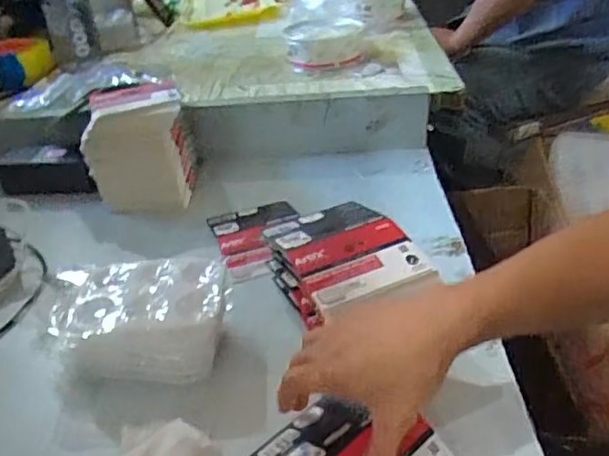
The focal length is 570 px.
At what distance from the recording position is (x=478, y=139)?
118.8 cm

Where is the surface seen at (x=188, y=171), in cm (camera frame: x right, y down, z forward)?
(-14.6, -7.1, 71.1)

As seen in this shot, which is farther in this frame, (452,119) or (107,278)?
(452,119)

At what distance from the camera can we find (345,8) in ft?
3.286

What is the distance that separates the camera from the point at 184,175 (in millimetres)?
704

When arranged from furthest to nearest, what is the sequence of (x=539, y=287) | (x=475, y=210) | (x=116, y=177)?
(x=475, y=210)
(x=116, y=177)
(x=539, y=287)

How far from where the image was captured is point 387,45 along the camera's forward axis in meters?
0.933

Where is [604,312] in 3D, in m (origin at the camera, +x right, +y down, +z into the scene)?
(0.188, 0.053, 0.376)

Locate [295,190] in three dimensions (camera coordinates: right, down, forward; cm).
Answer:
(-1.2, -4.8, 72.2)

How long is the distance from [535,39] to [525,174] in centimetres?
32.5

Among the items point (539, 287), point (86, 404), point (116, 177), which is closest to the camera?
point (539, 287)

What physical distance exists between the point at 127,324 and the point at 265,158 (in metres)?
0.386

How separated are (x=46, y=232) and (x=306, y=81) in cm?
41.8

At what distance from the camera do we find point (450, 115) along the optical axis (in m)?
1.098

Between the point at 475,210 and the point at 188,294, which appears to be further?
the point at 475,210

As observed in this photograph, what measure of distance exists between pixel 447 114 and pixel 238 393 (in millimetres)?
792

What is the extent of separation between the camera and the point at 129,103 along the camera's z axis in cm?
67.3

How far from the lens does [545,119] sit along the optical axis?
1.201 m

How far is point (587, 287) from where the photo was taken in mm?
361

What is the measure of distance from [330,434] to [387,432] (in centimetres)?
5.5

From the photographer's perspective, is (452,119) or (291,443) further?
(452,119)

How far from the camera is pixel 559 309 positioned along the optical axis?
1.186ft

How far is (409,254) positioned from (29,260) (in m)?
0.420
